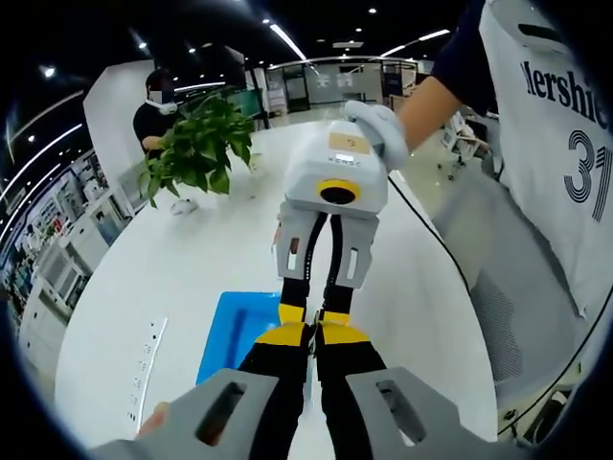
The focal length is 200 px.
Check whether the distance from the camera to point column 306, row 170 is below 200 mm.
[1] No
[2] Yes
[2]
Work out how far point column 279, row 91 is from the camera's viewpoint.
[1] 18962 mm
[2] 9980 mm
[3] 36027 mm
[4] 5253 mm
[4]
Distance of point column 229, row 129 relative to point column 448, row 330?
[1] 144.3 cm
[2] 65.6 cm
[2]
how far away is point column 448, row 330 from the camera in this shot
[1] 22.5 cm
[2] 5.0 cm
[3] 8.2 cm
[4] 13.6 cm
[1]
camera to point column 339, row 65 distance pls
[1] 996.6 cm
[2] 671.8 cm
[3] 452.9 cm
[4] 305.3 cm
[3]
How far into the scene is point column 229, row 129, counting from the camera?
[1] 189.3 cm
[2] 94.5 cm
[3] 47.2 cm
[3]
